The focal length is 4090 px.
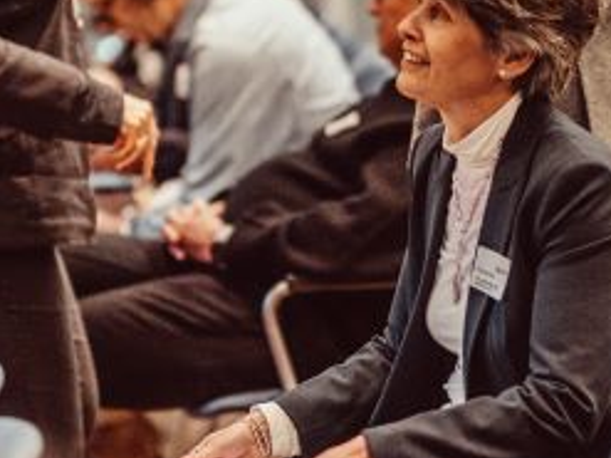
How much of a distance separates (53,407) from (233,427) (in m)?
0.72

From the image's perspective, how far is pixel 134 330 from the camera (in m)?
7.80

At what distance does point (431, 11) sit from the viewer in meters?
4.96

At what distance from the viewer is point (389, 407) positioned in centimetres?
504

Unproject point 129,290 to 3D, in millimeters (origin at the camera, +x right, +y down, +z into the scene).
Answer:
(-339, 119, 7930)

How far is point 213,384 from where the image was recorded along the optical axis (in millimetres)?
7803

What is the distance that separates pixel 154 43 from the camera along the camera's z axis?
887 centimetres

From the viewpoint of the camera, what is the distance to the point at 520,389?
4.68 meters

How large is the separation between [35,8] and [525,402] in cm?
150

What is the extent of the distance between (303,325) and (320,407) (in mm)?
2364

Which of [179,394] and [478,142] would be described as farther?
[179,394]

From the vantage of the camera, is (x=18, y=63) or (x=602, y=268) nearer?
(x=602, y=268)

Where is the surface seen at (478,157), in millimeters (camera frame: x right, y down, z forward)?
(210, -87, 4951)

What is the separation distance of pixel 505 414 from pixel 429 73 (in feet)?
1.61

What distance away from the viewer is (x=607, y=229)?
4.70 meters

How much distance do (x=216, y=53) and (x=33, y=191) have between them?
8.91 feet

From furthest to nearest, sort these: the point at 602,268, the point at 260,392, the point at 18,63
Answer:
1. the point at 260,392
2. the point at 18,63
3. the point at 602,268

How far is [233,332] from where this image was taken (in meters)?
7.82

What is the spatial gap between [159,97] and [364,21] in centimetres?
702

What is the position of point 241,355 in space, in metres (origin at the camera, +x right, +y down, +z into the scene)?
(-0.12, 0.24, 7.77)

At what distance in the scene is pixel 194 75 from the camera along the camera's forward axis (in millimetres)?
8590

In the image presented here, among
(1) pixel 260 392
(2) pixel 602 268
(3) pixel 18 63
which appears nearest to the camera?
(2) pixel 602 268

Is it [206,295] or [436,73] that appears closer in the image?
[436,73]
